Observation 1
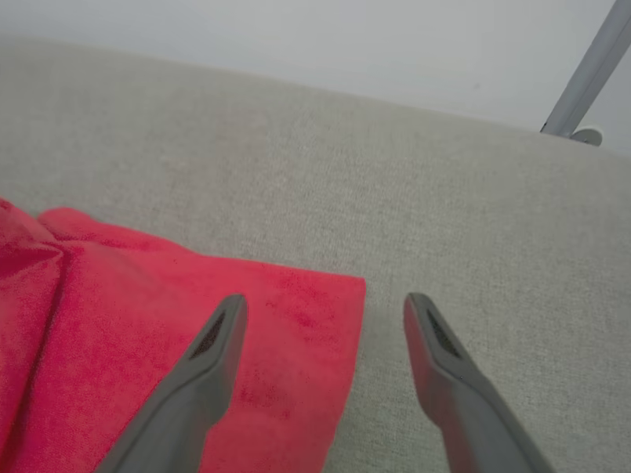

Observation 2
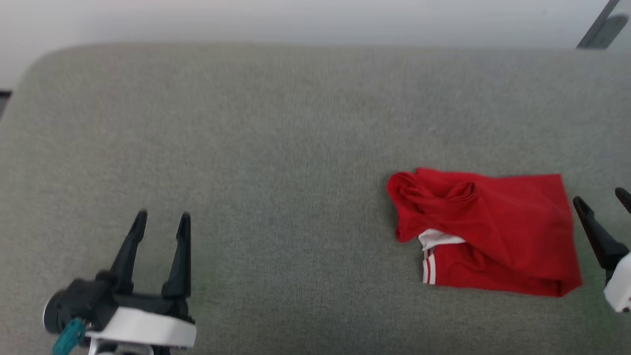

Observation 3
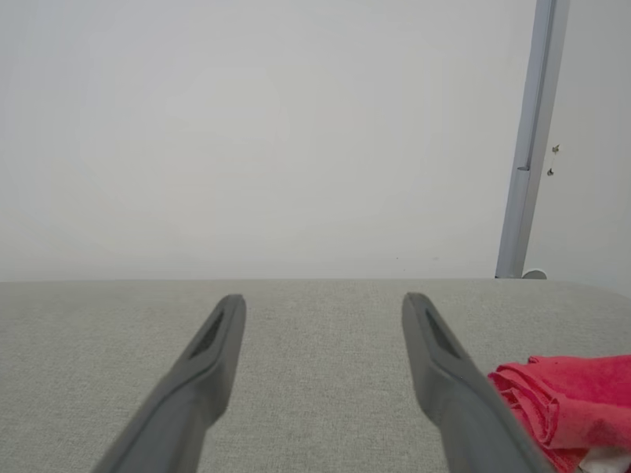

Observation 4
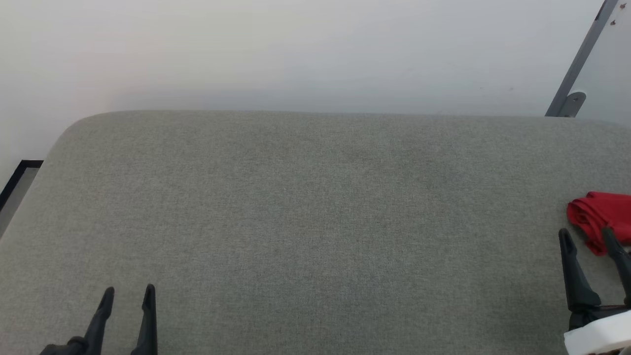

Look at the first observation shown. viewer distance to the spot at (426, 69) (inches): 19
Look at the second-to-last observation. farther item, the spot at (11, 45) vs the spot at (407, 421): spot at (11, 45)
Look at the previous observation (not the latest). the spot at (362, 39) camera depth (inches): 21
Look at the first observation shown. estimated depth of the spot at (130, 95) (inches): 13
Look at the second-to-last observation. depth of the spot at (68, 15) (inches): 20
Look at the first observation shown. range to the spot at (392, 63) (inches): 19
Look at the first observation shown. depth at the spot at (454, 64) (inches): 19
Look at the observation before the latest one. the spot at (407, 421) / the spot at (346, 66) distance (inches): 18
